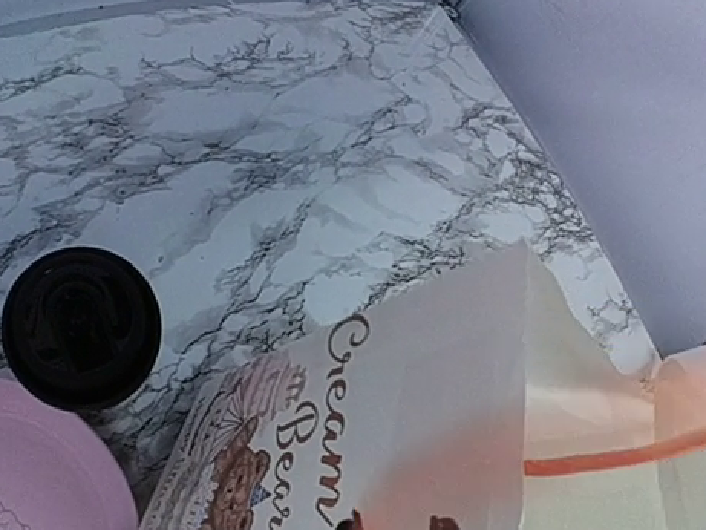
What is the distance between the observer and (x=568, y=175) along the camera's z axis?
72.2 centimetres

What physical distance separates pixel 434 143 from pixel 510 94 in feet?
0.91

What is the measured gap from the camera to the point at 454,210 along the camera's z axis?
1.778ft

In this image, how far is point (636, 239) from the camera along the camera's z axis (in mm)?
661

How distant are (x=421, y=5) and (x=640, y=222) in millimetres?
448

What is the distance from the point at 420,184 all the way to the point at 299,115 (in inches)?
5.70

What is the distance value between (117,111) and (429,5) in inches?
19.49

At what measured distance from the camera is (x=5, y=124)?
1.228 feet

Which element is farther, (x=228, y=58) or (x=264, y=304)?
(x=228, y=58)

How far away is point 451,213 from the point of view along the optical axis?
537mm

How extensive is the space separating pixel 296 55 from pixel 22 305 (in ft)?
1.37

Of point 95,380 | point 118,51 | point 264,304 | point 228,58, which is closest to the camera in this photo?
point 95,380

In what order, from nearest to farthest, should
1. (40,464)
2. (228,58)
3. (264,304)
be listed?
(40,464) < (264,304) < (228,58)

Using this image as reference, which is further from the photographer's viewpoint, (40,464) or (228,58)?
(228,58)

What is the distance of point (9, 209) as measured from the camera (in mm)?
352

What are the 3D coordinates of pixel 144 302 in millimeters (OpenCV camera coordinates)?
(-111, 20, 261)

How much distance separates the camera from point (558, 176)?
0.65 meters

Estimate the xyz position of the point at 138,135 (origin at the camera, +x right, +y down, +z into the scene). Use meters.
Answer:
(-0.192, -0.115, 0.426)

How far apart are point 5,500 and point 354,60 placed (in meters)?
0.55

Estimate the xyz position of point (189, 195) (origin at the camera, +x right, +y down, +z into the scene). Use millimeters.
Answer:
(-140, -59, 424)

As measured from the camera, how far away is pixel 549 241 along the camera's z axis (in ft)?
1.93

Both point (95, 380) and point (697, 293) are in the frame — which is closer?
point (95, 380)

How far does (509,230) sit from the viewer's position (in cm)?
56.6
